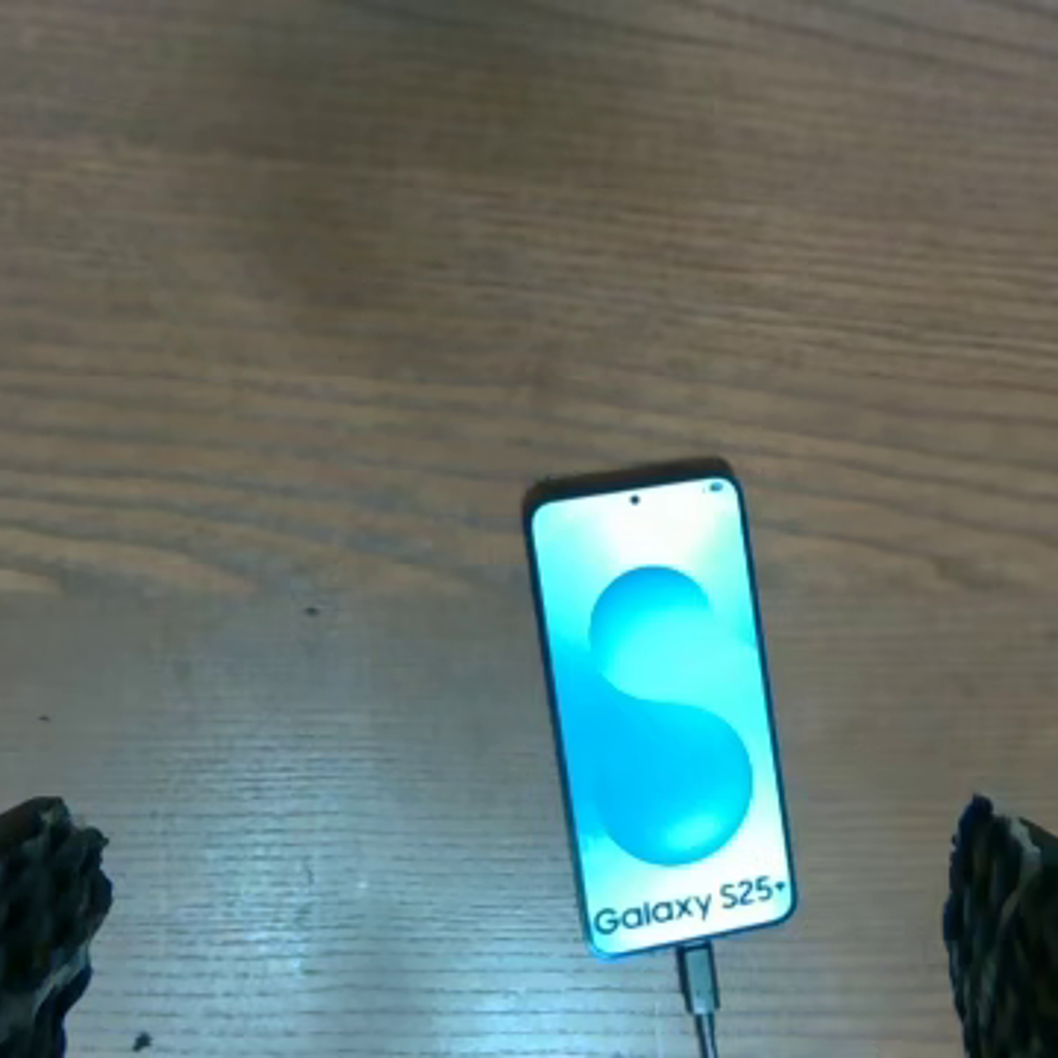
Prompt: Let's figure out how wide the phone located at x=653, y=650 is.
1: 50.9 centimeters 2: 14.0 centimeters 3: 26.7 centimeters 4: 7.3 centimeters
Response: 4: 7.3 centimeters

Prompt: Report the longest visible dimension of the phone located at x=653, y=650.
1: 7.4 centimeters 2: 16.0 centimeters
Response: 2: 16.0 centimeters

